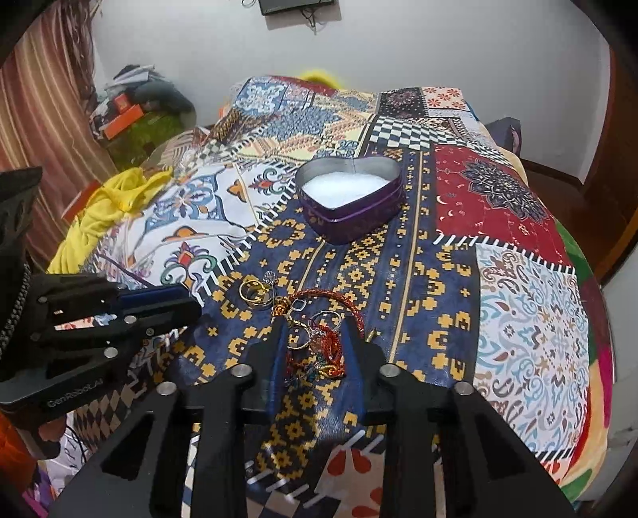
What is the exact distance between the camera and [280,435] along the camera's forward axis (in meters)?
0.10

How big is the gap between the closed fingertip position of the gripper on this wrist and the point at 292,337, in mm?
23

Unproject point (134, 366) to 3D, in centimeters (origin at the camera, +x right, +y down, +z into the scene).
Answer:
(-11.9, 6.9, 12.3)

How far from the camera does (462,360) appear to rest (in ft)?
0.37

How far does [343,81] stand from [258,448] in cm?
152.9

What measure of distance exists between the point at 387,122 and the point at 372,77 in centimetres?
111.9

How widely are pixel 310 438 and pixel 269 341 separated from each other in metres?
0.06

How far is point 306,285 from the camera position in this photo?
172 millimetres

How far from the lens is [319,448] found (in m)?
0.10

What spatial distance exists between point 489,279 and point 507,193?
13.3 centimetres

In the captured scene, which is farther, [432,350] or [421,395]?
[432,350]

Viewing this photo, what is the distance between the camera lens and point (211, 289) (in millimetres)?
167

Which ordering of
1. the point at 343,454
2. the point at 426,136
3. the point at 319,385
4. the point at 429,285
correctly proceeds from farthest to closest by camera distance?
the point at 426,136 → the point at 429,285 → the point at 319,385 → the point at 343,454

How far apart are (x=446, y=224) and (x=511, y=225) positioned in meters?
0.07

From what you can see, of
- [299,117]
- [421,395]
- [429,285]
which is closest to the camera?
[421,395]

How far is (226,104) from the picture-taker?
62.2cm

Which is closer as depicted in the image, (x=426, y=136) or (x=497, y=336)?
(x=497, y=336)

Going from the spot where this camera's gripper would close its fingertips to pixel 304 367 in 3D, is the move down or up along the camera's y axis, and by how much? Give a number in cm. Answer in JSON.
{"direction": "down", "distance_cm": 2.2}

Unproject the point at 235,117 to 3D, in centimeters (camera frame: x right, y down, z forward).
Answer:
(-19.1, -37.0, 52.5)

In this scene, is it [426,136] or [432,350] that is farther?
[426,136]

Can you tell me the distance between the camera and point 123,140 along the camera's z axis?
109.6 centimetres

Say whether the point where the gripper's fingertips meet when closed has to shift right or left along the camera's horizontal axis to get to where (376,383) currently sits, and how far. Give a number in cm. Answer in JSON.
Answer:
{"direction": "right", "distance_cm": 2.1}

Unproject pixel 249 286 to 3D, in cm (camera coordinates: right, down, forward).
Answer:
(-4.7, 1.7, 18.1)

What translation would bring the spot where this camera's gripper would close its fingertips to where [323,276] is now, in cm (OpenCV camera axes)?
(0.7, -2.7, 4.4)

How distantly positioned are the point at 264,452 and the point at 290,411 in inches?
1.09

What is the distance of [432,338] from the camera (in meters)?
0.13

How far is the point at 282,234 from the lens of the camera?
0.21m
